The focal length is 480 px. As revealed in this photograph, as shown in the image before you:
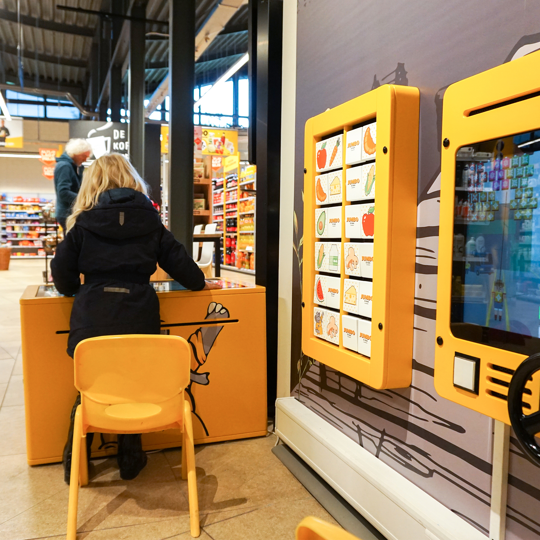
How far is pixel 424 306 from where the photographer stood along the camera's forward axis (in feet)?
5.55

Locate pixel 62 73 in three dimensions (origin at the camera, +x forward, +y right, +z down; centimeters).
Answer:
(1683, -729, -689)

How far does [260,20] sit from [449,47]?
1714mm

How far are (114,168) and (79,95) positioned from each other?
59.4 ft

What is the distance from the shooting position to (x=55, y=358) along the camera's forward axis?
241cm

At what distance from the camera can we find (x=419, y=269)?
1.71 meters

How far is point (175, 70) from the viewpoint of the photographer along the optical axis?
5020mm

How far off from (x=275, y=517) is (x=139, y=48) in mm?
8581

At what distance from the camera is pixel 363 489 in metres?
1.85

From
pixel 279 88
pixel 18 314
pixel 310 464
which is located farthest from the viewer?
pixel 18 314

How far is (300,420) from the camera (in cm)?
239

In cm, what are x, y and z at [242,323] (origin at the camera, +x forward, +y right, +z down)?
(277, -16, 31)

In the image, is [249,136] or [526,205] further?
[249,136]

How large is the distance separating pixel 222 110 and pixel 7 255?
1020 cm

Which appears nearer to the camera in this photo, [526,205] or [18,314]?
[526,205]

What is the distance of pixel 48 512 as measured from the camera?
202cm

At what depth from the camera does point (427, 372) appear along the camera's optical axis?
5.47 feet

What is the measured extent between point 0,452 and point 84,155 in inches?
117

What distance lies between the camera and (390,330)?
5.61ft

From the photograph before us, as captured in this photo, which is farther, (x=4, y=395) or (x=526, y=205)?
(x=4, y=395)

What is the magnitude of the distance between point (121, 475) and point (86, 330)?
0.73 metres

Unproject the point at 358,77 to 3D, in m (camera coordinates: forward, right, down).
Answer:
(2.05, 0.38, -0.82)

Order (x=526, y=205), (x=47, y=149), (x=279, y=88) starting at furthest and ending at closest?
(x=47, y=149) > (x=279, y=88) > (x=526, y=205)
